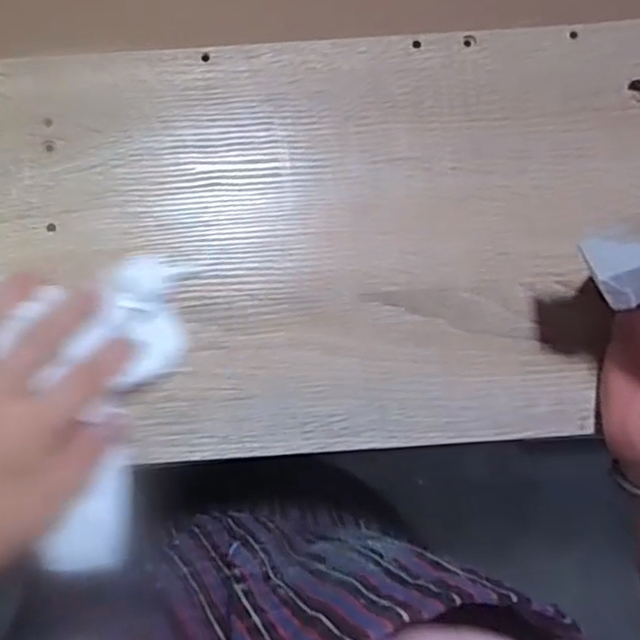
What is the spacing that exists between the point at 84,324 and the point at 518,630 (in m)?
0.226

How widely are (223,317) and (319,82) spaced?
153 millimetres

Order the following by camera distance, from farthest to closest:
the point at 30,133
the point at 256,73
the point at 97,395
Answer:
the point at 256,73
the point at 30,133
the point at 97,395

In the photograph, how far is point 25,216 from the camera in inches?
12.47

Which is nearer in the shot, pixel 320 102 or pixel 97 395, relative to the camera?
pixel 97 395

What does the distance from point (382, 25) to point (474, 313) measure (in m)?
0.443

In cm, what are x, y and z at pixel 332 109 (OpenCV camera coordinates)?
(0.4, -12.7, 37.0)

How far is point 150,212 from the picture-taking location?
13.13 inches

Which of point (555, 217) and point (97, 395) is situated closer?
point (97, 395)

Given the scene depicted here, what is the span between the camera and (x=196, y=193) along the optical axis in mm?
343

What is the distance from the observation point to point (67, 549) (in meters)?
0.288

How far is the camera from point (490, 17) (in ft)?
2.031

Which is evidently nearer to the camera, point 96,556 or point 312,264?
point 96,556

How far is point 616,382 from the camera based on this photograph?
37.2cm

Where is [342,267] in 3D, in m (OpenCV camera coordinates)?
(0.008, -0.031, 0.361)

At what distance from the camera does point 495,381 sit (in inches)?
14.55

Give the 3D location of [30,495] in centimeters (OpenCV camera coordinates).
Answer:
(-13.5, 8.2, 27.5)

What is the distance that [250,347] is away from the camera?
1.123 ft

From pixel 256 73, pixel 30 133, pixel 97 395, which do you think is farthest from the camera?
pixel 256 73

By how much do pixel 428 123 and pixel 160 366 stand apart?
21.1 cm

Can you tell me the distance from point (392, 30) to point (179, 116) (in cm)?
41.6

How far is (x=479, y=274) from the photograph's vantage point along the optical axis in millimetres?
378

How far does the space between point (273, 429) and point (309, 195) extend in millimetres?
131
